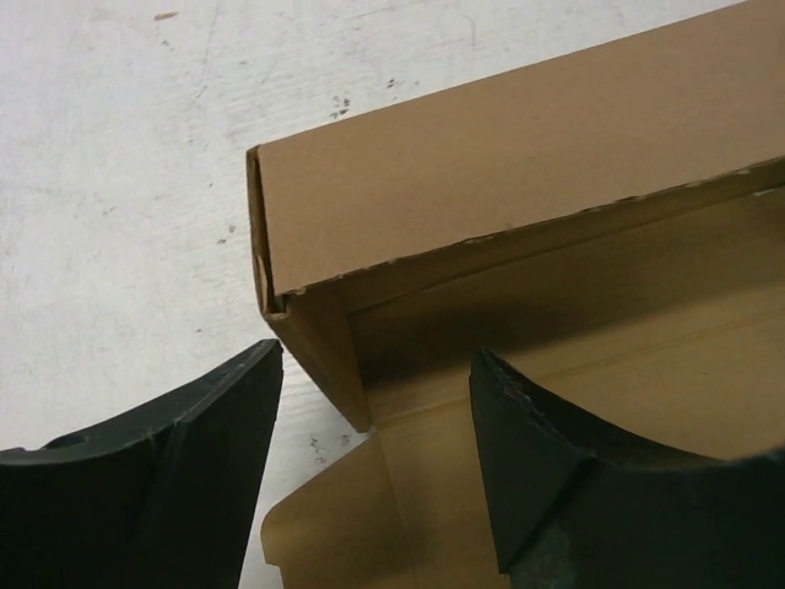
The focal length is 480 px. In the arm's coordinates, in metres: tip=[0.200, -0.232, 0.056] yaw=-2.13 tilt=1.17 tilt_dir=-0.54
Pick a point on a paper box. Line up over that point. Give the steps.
Paper box: at (601, 281)
Going straight down, the gripper lands at: (385, 374)
Error right in the image: about 0.086 m
Error up in the image: about 0.036 m
Image right, in the arm's axes = (cos(yaw), sin(yaw)) = (cos(-2.13), sin(-2.13)) = (-0.531, -0.848)
Image up, in the arm's axes = (-sin(yaw), cos(yaw)) = (0.848, -0.531)
Move = error right * image right + error up * image up = 0.086 * (-0.531, -0.848) + 0.036 * (0.848, -0.531) = (-0.015, -0.092) m
New position = tip + move = (0.200, -0.232) + (-0.015, -0.092) = (0.185, -0.324) m
Length of the move = sqrt((-0.015)^2 + (-0.092)^2) = 0.093 m
Lined up before moving (within 0.02 m)? 0.093 >= 0.02, so no
